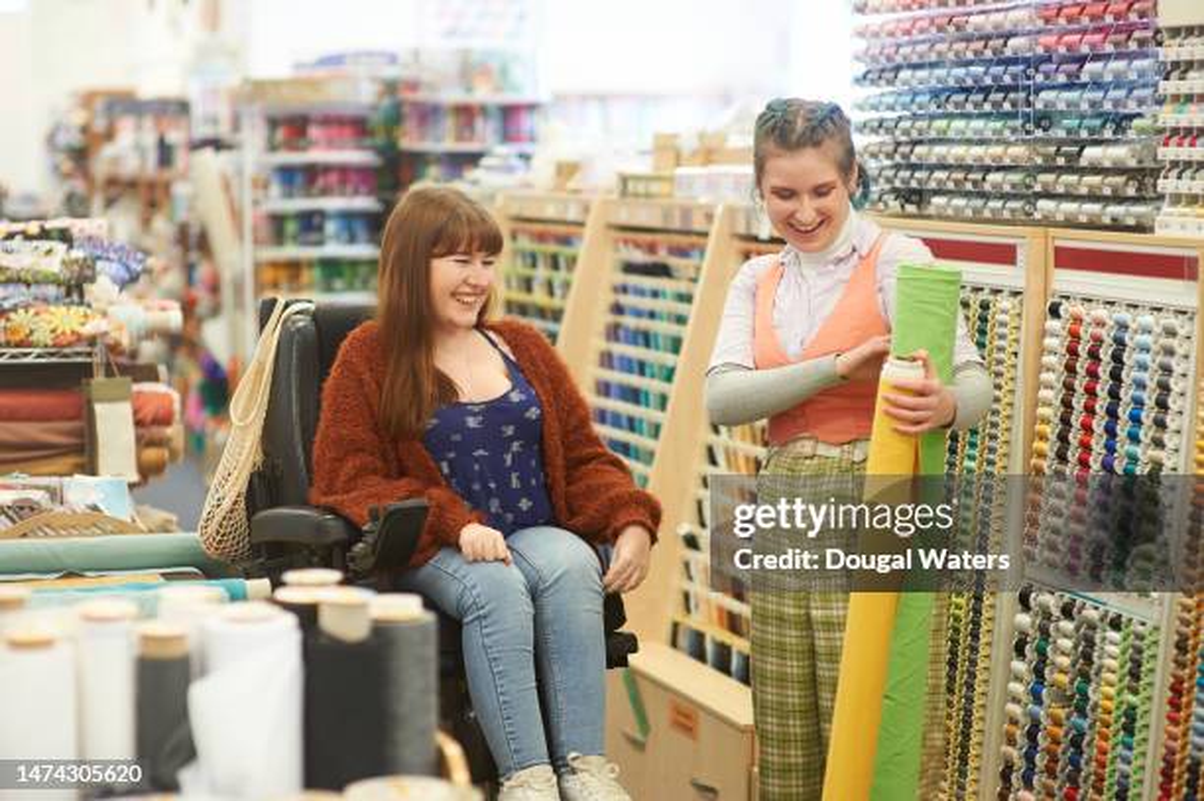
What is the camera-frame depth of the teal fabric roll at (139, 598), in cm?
261.7
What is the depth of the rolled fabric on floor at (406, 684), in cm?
220.7
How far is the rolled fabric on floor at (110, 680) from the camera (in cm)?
214.6
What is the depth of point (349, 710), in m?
2.184
